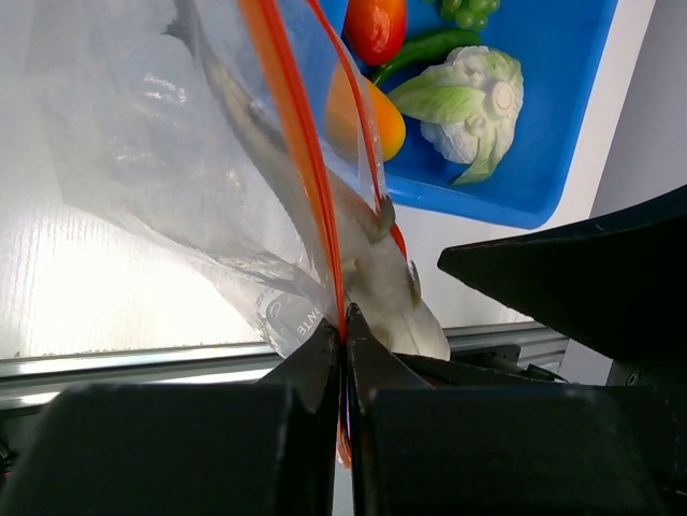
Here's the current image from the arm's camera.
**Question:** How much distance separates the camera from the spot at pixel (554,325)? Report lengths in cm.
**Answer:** It's about 16.3 cm away.

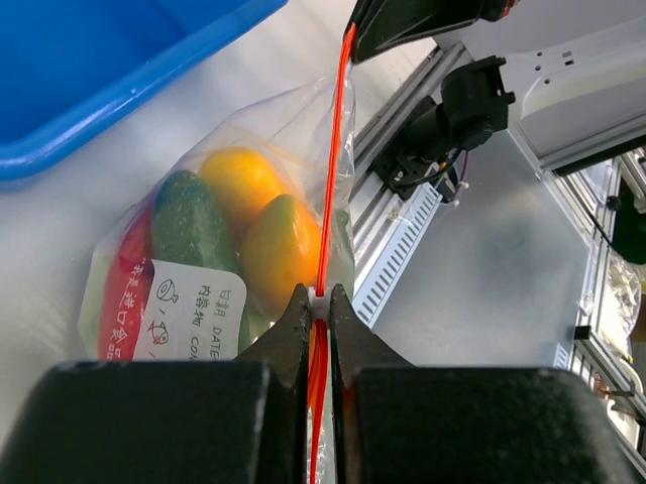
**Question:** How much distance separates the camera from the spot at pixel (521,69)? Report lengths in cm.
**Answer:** It's about 43.7 cm away.

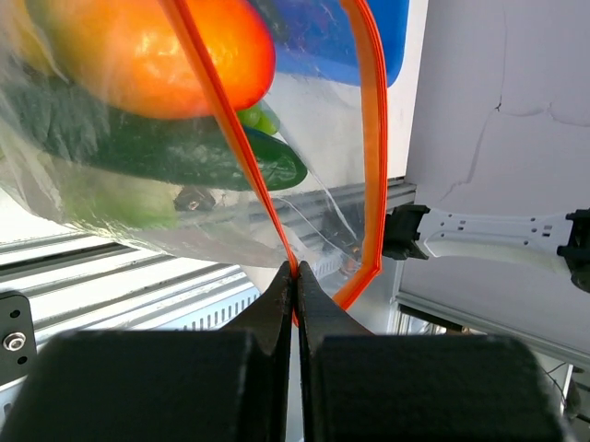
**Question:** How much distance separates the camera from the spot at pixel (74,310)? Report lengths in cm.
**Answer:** It's about 30.0 cm away.

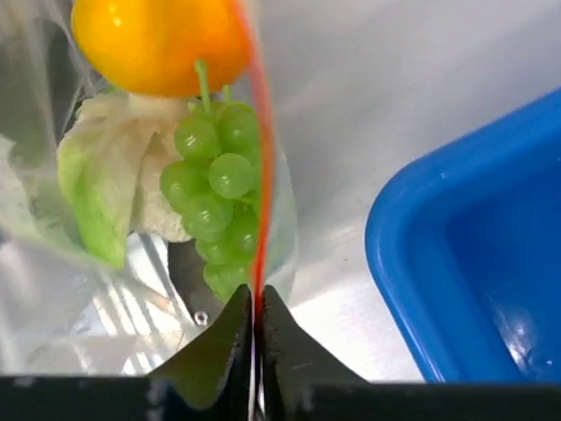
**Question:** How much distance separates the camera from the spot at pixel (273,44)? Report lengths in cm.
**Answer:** It's about 38.5 cm away.

